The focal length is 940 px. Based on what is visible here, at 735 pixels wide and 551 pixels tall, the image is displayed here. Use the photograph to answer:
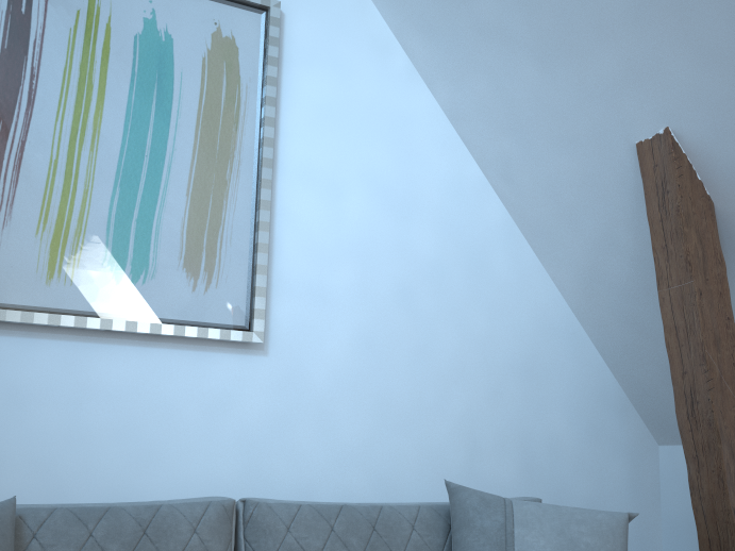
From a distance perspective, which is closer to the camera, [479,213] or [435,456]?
[435,456]

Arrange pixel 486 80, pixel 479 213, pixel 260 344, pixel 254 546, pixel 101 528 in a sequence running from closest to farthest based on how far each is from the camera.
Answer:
pixel 101 528 → pixel 254 546 → pixel 260 344 → pixel 486 80 → pixel 479 213

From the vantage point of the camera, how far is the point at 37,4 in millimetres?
2890

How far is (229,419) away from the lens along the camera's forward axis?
298cm

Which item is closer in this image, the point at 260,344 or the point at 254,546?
the point at 254,546

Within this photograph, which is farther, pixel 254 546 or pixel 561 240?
pixel 561 240

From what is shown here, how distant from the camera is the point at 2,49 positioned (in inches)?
111

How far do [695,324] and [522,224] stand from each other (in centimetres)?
98

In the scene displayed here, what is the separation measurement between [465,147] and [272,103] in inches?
31.3

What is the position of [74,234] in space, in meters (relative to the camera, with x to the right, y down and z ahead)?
(-0.86, -0.12, 2.83)

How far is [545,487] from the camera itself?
3482 millimetres

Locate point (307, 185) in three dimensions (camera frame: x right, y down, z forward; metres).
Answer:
(-0.20, -0.31, 3.24)

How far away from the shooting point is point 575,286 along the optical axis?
3579 mm

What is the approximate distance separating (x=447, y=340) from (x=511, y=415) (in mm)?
379

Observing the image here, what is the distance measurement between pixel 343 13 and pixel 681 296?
1577 millimetres

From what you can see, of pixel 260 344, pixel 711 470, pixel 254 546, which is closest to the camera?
pixel 254 546

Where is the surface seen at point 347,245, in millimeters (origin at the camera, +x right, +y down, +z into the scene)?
(-69, -105, 3273)

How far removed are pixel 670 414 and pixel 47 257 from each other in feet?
7.64

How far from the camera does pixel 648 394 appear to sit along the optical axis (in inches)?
143

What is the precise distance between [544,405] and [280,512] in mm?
1470

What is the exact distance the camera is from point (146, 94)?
9.83ft

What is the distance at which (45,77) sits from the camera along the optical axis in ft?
9.40

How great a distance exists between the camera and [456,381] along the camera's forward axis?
338 cm
